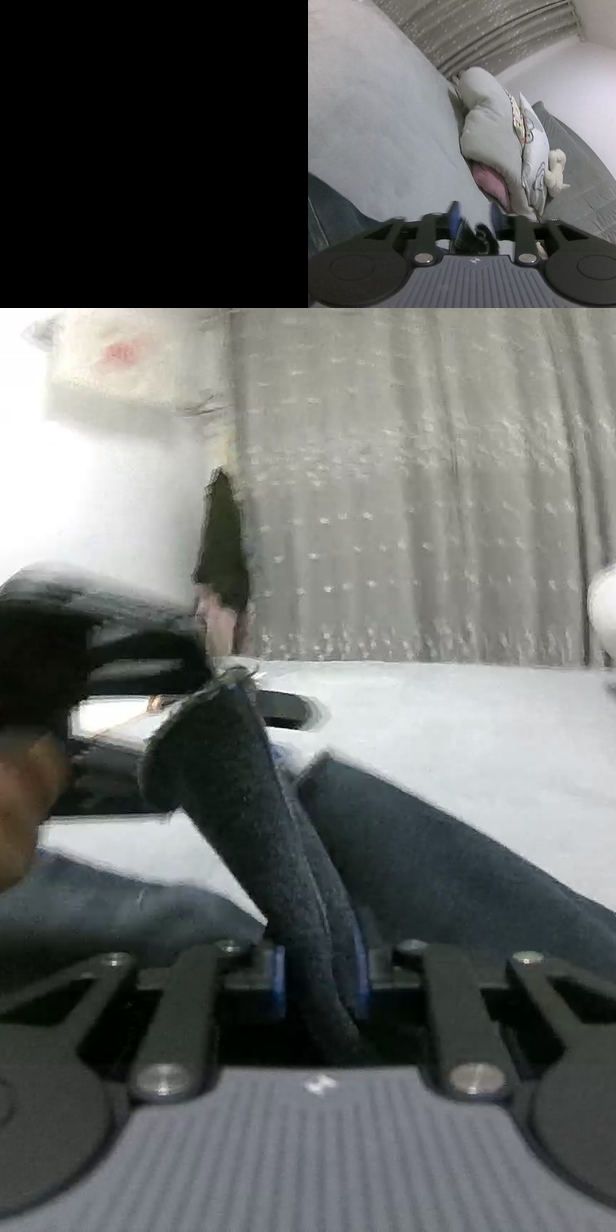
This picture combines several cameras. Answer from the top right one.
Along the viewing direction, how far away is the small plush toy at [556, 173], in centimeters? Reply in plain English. The small plush toy at [556, 173] has a depth from the camera of 87.2 cm.
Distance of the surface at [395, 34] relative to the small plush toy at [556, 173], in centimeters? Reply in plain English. A straight line from the small plush toy at [556, 173] to the surface at [395, 34] would be 126.8 cm long.
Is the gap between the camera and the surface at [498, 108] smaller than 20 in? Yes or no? No
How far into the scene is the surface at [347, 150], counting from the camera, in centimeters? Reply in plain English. The estimated depth of the surface at [347, 150] from the camera is 24.5 cm.
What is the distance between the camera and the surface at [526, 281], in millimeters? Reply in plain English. The surface at [526, 281] lies at roughly 41 mm from the camera.
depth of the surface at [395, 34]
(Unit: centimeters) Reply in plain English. The surface at [395, 34] lies at roughly 85.7 cm from the camera.
